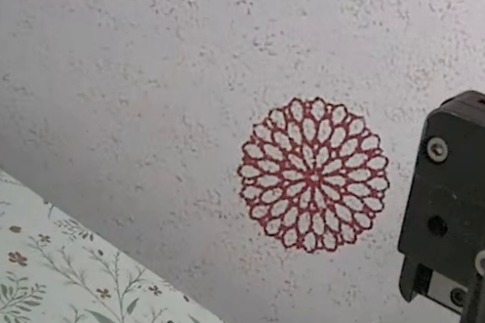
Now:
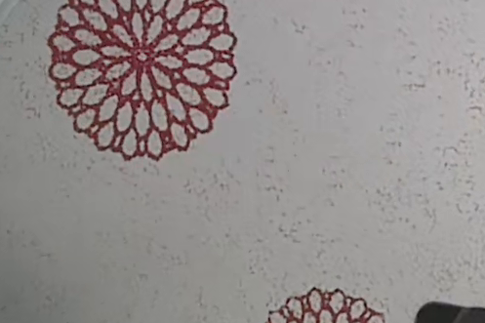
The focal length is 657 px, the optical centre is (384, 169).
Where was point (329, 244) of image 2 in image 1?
[305, 54]
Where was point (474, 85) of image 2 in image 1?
out of view
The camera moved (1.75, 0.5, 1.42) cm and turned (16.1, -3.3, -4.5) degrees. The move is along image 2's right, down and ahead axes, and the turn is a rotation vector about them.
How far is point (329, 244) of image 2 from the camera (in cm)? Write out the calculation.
Match in image 1: (305, 54)
Lens distortion: small, but non-square pixels can throw off triangulation
Estimated depth ≈ 69.7 cm
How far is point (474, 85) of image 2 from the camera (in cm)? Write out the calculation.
Match in image 1: out of view, so can't triangulate
Estimated depth ≈ 68.3 cm
